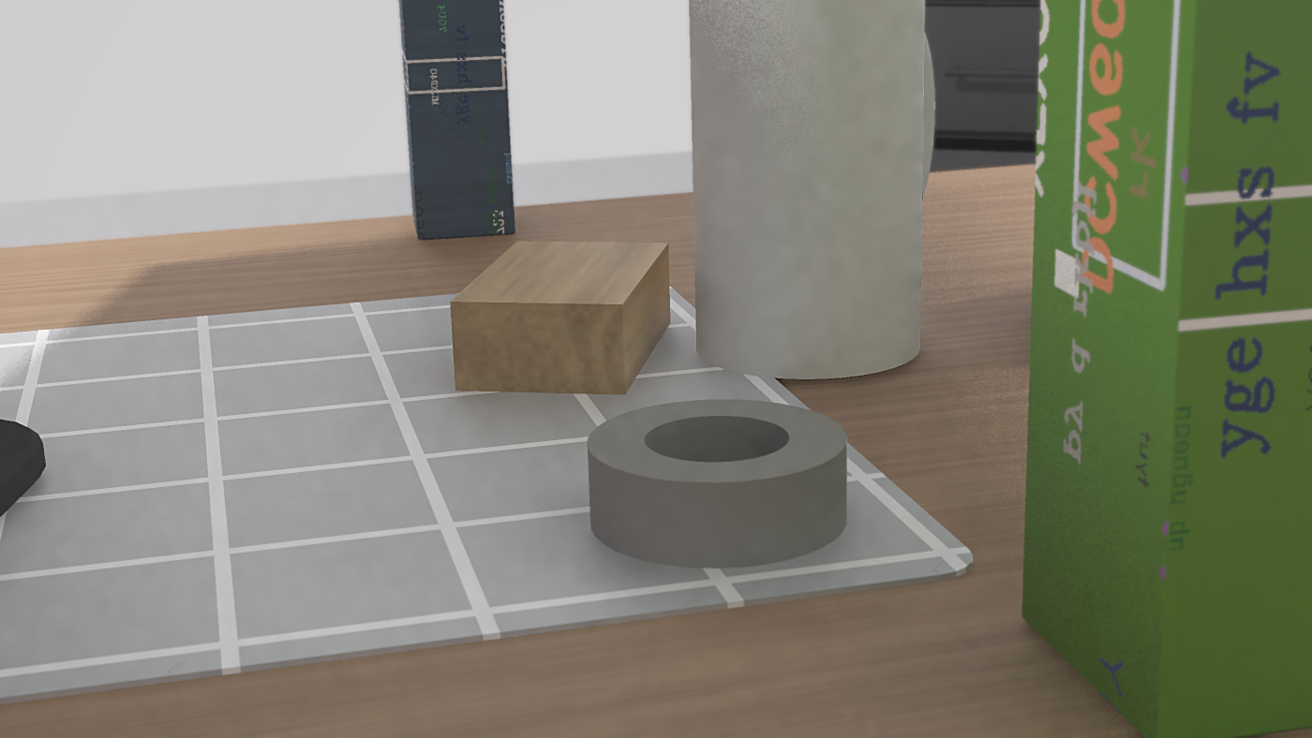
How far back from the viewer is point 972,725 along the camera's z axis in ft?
1.04

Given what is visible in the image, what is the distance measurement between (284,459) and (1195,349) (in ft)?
0.81

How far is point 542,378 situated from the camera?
1.658 ft

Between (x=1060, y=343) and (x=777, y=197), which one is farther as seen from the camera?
(x=777, y=197)

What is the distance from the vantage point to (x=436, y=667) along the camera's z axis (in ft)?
1.13

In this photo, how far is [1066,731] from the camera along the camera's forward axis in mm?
314

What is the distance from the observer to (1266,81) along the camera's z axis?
0.910 feet

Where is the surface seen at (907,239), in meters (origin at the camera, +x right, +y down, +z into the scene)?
(0.070, -0.036, 0.514)

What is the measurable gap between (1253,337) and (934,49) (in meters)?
2.10

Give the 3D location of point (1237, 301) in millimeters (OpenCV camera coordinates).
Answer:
(90, -11, 286)

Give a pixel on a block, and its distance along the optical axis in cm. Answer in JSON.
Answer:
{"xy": [561, 317], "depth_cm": 49.9}

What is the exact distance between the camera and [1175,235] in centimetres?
28.4

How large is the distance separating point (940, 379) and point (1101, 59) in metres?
0.22

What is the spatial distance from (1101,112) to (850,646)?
11.1cm

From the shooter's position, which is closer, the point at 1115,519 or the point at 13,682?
the point at 1115,519

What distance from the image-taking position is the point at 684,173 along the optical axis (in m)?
4.98

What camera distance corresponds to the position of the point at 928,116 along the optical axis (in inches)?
22.49

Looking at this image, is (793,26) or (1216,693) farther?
(793,26)
